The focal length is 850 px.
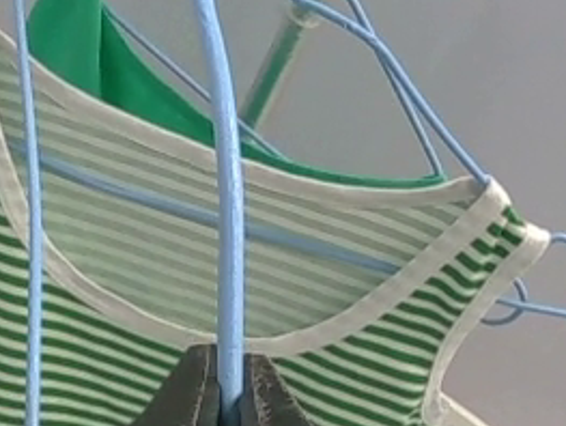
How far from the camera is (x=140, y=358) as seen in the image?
16.61 inches

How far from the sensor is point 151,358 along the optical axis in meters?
0.42

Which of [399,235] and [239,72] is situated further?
[239,72]

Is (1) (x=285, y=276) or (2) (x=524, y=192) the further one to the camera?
(2) (x=524, y=192)

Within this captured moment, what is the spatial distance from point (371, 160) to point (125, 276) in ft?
1.21

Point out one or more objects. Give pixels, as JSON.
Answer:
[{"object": "hanger", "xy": [227, 175]}]

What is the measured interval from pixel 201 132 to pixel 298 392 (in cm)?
15.3

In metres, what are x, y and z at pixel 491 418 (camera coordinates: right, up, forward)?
(0.211, -0.209, 0.855)

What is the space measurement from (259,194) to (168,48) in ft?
1.22

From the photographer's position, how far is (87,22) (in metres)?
0.47

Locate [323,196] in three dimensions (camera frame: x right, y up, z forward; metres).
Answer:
(0.018, 0.007, 0.381)

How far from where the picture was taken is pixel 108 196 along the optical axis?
1.313 feet

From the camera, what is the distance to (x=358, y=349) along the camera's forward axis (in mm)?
405

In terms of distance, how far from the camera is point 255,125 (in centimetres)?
61.8

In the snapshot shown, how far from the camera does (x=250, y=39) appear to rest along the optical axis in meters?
0.70

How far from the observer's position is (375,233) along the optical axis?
383 mm

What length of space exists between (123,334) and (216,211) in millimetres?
81
